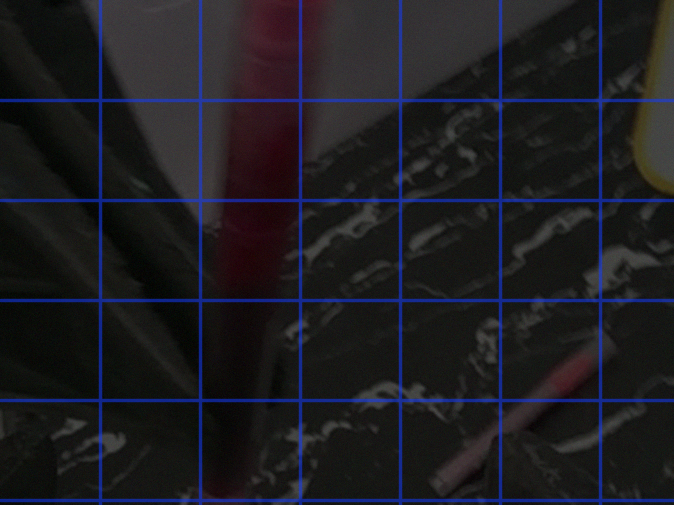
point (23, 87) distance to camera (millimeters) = 164
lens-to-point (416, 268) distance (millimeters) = 621
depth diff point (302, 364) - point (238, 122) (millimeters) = 491
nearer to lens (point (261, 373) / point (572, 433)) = point (261, 373)
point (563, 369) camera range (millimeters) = 508
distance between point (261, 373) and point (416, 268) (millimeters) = 484
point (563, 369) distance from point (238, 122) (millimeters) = 425
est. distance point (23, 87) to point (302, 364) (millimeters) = 447
